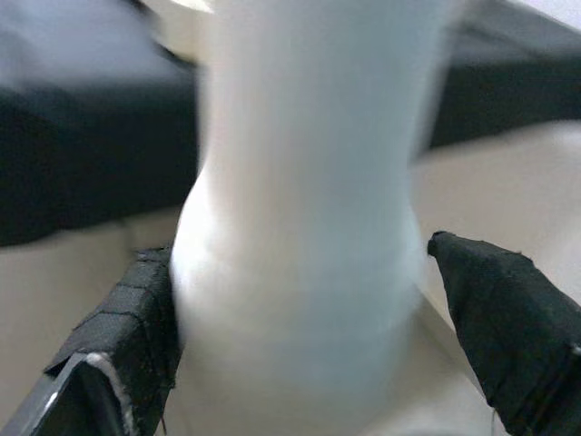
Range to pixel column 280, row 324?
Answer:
Its depth is about 6.6 cm.
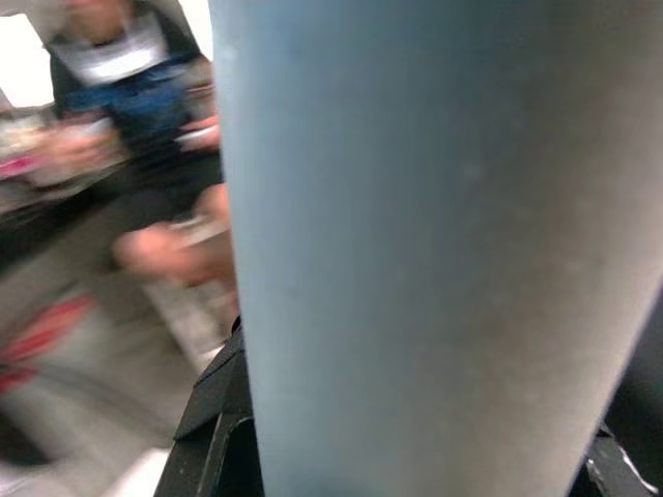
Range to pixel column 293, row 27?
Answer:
Its depth is about 3.7 cm.
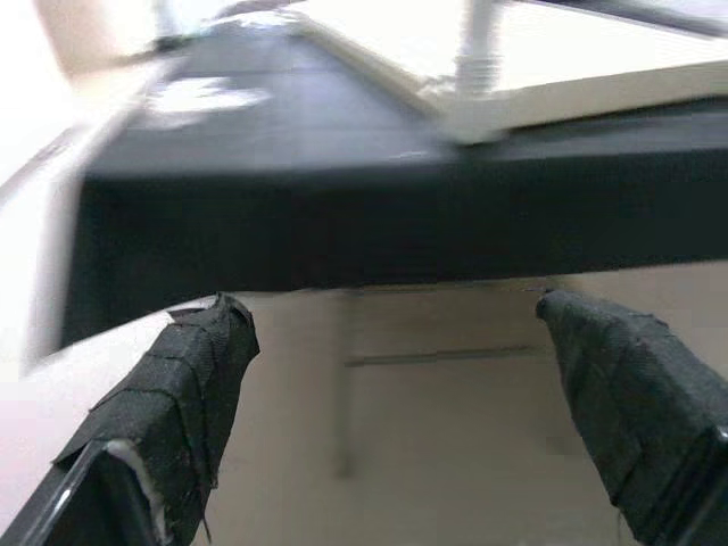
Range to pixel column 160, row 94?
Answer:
Its depth is about 49.9 cm.
